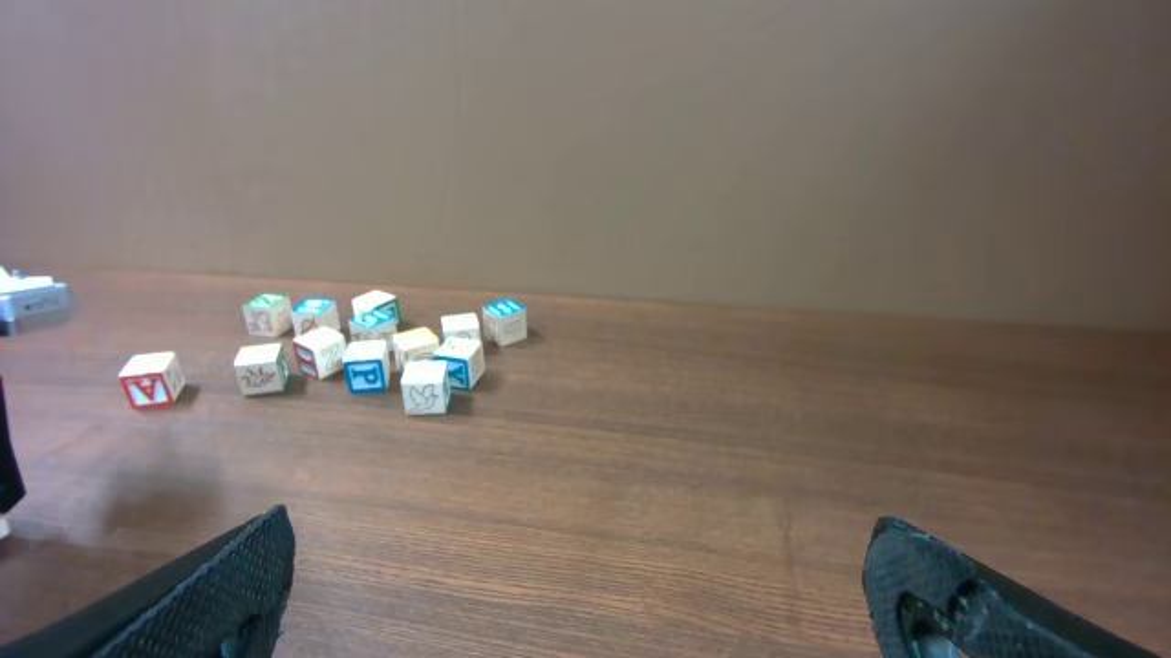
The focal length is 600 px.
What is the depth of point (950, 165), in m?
0.53
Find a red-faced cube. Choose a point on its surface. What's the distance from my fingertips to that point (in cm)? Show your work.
Where the fingertips would meet: at (578, 544), depth ~ 9.5 cm
Red-faced cube: at (150, 381), depth ~ 43.9 cm
Forward = object depth - fingertip depth = 43.9 - 9.5 = 34.4 cm
Right of the fingertips ~ -32.0 cm
Down from the fingertips ~ 0.6 cm
Distance = sqrt(forward**2 + right**2 + down**2) = sqrt(34.4**2 + (-32.0)**2 + 0.6**2) = 47.0 cm
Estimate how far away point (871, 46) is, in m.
0.49
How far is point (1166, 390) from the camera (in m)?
0.47
